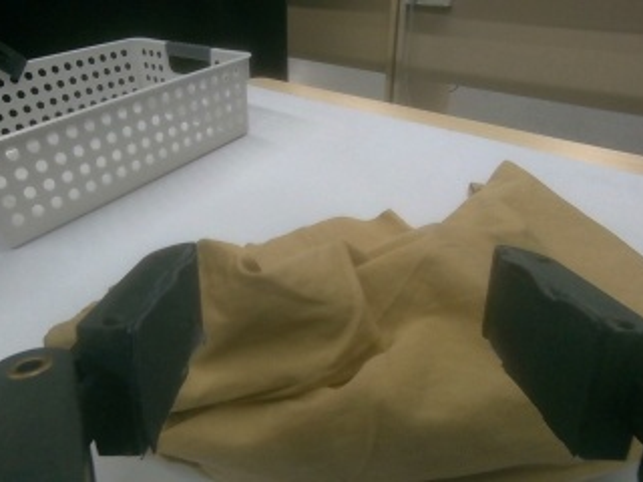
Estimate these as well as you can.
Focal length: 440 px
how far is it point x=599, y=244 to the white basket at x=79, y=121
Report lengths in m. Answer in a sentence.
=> distance from point x=599, y=244 to the white basket at x=79, y=121 is roughly 0.365 meters
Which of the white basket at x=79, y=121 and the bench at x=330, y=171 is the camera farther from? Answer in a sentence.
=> Out of the white basket at x=79, y=121 and the bench at x=330, y=171, the one further from the camera is the bench.
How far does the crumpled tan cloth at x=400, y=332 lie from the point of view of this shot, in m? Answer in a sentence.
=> The crumpled tan cloth at x=400, y=332 appears at a camera distance of 0.174 meters.
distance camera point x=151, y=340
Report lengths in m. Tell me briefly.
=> The distance between the lens and point x=151, y=340 is 0.070 meters.
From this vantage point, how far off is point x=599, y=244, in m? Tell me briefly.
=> The range from the camera to point x=599, y=244 is 0.259 meters.
